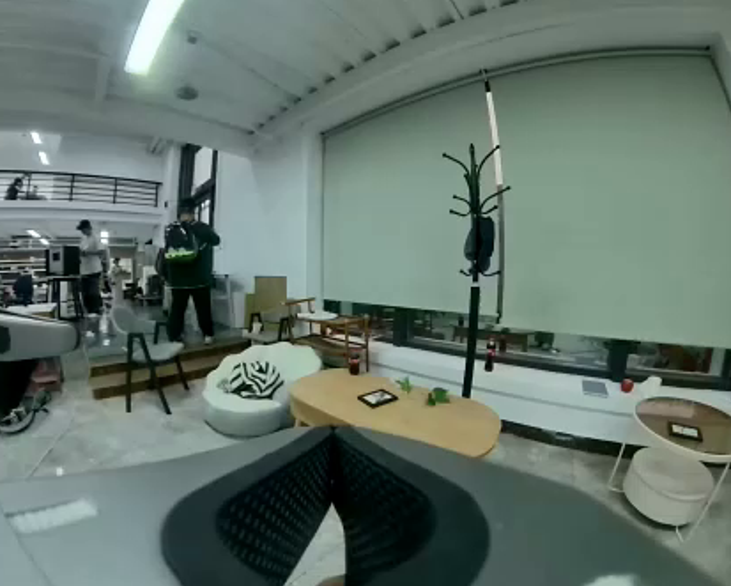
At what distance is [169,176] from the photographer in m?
5.22

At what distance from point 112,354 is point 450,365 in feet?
9.89

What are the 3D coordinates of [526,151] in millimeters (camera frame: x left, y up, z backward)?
(-1042, 896, -1480)

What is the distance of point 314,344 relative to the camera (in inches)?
81.71

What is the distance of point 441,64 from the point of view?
5.071 ft

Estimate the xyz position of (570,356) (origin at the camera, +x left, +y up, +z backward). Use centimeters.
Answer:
(-137.8, -41.8, -155.2)

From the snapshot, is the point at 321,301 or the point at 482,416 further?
the point at 321,301

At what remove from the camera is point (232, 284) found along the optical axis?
328.2 cm

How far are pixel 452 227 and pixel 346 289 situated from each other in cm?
110.9

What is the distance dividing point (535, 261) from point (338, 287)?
1654 millimetres

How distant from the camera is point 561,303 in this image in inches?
57.51

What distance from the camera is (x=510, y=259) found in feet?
5.36

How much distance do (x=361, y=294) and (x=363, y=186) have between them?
0.95 meters

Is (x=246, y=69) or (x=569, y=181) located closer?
(x=569, y=181)

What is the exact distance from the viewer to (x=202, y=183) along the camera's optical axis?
4556mm

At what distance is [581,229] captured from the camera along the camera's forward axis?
135.3 cm

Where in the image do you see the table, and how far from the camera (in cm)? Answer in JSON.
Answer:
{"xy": [402, 416], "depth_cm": 100.5}

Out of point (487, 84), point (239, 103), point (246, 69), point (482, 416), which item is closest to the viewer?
point (482, 416)
